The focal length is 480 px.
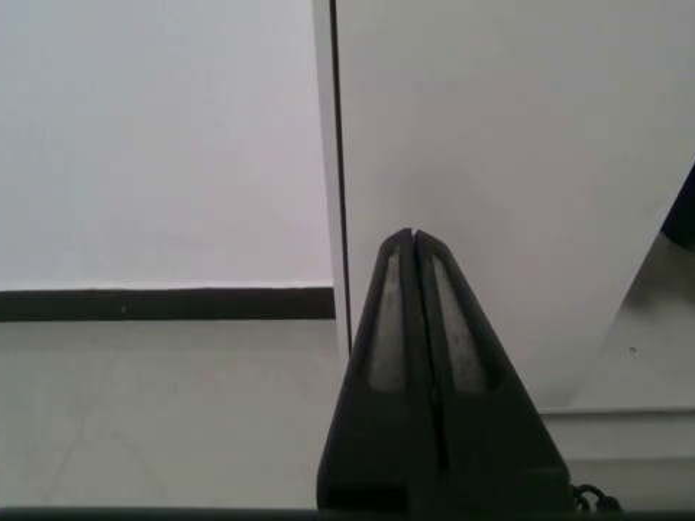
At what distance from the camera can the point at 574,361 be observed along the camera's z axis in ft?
1.39

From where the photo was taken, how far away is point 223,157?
588 millimetres

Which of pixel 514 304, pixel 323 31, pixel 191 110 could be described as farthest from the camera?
pixel 191 110

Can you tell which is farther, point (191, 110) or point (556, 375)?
point (191, 110)

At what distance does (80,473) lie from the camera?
1.982ft

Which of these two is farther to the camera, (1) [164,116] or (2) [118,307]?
(2) [118,307]

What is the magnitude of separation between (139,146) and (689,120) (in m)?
0.55

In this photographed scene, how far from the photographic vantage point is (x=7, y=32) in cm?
50.4

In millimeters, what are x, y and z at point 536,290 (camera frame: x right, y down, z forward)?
(145, 23, 358)

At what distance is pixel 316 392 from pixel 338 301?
35.5 cm

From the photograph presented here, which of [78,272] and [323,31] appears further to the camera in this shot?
[78,272]

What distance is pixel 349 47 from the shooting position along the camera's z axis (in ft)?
0.77

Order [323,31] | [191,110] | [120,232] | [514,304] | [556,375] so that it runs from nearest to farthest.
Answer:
[323,31]
[514,304]
[556,375]
[191,110]
[120,232]

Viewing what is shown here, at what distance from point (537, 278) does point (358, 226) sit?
146 millimetres

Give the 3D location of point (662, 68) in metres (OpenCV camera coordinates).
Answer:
(0.169, -0.103, 0.246)

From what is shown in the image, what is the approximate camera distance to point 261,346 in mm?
731

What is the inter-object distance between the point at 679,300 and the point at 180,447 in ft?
2.22

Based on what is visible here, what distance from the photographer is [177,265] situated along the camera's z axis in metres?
0.71

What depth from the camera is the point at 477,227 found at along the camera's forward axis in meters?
0.32

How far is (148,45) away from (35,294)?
0.45 meters

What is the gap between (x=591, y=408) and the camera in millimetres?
493

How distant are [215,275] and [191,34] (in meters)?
0.34

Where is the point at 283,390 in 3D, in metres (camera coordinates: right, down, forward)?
(-0.091, 0.183, 0.675)
